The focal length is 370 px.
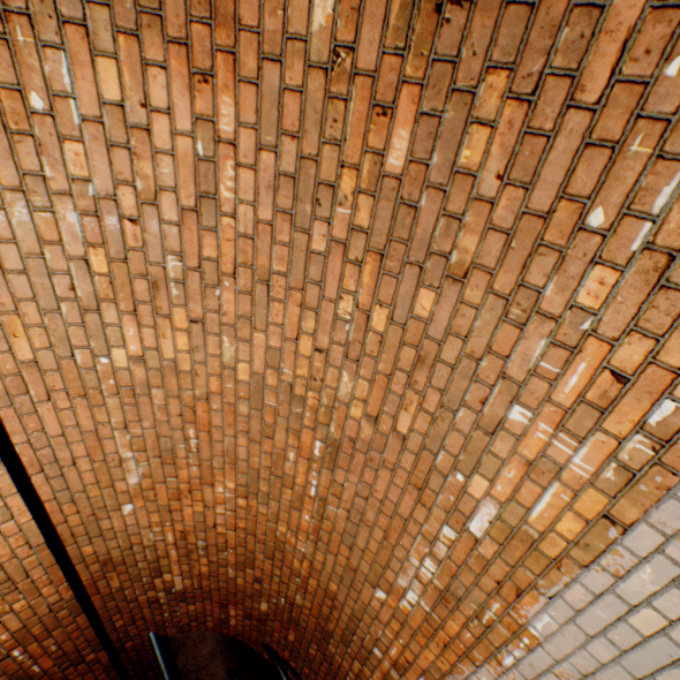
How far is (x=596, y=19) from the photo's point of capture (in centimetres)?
105

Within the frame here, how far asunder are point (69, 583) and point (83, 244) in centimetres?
302

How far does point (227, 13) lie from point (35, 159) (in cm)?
102

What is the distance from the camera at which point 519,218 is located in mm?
1334

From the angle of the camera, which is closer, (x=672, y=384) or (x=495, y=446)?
(x=672, y=384)

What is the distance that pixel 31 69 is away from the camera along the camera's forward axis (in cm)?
143

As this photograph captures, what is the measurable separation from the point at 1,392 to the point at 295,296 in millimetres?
1799

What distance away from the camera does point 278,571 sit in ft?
11.5

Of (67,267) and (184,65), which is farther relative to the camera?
(67,267)

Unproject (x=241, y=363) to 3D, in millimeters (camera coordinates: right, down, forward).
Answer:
(-608, 147, 2250)

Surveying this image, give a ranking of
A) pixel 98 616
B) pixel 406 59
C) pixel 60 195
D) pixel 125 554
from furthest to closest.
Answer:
pixel 98 616 → pixel 125 554 → pixel 60 195 → pixel 406 59

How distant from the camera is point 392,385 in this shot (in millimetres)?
1953

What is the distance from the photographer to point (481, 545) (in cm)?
193

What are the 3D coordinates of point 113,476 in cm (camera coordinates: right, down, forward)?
(-172, 104, 274)

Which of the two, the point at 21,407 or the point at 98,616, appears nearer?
the point at 21,407

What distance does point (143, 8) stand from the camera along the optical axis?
1.38 m

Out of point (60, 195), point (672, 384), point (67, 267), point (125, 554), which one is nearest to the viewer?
point (672, 384)

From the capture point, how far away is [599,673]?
64.5 inches

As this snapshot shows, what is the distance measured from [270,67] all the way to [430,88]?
2.06 ft

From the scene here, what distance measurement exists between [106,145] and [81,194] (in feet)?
0.86

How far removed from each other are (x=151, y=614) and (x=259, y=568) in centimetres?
169

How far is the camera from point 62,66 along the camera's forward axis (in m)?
1.44

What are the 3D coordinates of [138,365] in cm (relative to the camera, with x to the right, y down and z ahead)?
(-125, 16, 226)
